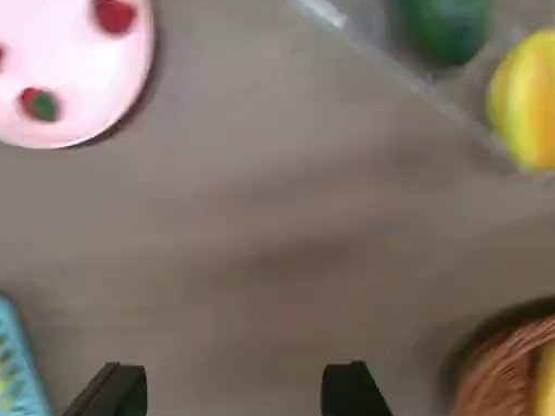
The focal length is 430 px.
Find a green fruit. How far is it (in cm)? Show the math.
Pixel: (442, 6)
Opposite edges: (400, 18), (488, 18)
Apparent size = 488 − 400 = 88 px
Real size ≈ 6.0 cm
Distance = focal length × real size / apparent size = 430 × 6.0 / 88 = 29.3 cm
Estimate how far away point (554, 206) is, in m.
0.413
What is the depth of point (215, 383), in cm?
47.8
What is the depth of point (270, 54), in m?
0.378
